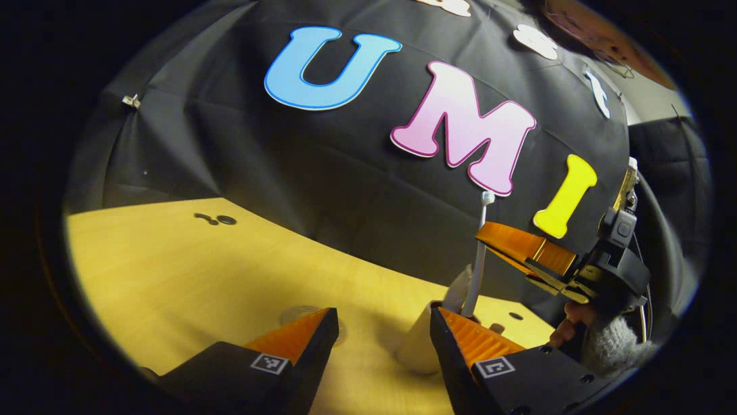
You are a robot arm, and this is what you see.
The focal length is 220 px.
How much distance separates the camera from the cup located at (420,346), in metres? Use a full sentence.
The depth of the cup located at (420,346) is 0.204 meters.
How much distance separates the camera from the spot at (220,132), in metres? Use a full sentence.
The depth of the spot at (220,132) is 0.500 meters.
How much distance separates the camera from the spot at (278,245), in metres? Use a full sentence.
The depth of the spot at (278,245) is 0.475 meters.
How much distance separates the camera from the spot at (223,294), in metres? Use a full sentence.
The depth of the spot at (223,294) is 0.227 meters.
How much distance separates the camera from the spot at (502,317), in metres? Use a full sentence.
The depth of the spot at (502,317) is 0.442 meters.
